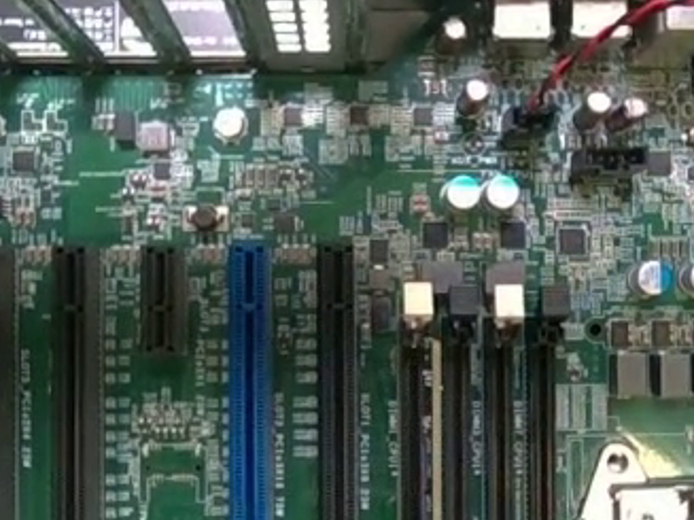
How far from the spot at (330,442) is the spot at (408,425) in m? Leave out the unit.
0.019
How far away does the spot at (436,404) sit from the point where this was shot in m? Leave out the unit.
0.195
Any idea how far the spot at (153,429) is from the spot at (569,75) in m? Leave out the unit.
0.133
Guess how far the spot at (523,43) is from the lens. Answer in m. Leave out the unit.
0.196
Please give distance of the spot at (344,162) from the spot at (436,404). Answer in m. Leave out the unit.
0.063
